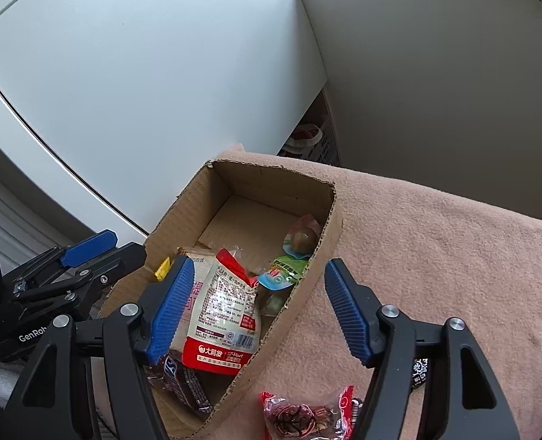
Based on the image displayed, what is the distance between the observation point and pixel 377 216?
23.5 cm

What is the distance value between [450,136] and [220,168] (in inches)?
25.83

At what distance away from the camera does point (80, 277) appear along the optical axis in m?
0.111

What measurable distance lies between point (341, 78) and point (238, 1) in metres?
0.390

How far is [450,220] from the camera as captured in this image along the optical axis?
7.91 inches

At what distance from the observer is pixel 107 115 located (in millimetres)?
230

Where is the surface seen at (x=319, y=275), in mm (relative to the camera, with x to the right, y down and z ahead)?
(44, 50, 218)

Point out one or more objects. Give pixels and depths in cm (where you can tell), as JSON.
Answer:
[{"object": "red-wrapped snack", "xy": [295, 420]}, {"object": "small black candy", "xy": [419, 372]}, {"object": "green-lidded jelly cup", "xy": [281, 271], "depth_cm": 21.4}]

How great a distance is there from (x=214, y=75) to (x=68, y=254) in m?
0.331

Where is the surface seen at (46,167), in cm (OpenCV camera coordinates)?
(-24.4, -5.0, 18.2)

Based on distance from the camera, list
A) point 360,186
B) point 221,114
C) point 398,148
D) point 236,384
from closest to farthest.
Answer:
point 236,384
point 360,186
point 221,114
point 398,148

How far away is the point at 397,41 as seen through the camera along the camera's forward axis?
41.4cm

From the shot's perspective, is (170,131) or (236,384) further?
(170,131)

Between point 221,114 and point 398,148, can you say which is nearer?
point 221,114

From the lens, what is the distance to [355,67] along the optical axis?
545mm

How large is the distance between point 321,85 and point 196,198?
0.540 m

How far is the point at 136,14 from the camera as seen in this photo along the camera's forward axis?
19.7cm

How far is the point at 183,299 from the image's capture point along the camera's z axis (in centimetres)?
9.6
